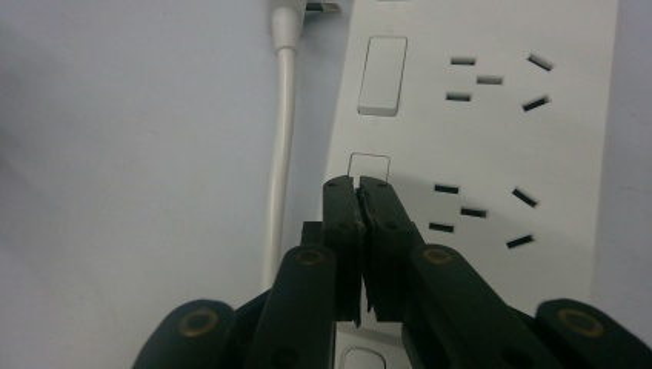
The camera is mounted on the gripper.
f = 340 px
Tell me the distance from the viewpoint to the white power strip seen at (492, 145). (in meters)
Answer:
Approx. 0.107 meters
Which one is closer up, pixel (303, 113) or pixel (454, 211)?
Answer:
Pixel (454, 211)
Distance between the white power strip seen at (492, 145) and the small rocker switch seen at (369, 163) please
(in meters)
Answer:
Approx. 0.040 meters
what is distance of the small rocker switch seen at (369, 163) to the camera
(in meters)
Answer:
Approx. 0.118 meters
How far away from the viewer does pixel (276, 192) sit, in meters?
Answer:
Approx. 0.129 meters
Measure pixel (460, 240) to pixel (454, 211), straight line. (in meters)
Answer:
Approx. 0.009 meters
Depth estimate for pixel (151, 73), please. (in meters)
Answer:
Approx. 0.182 meters
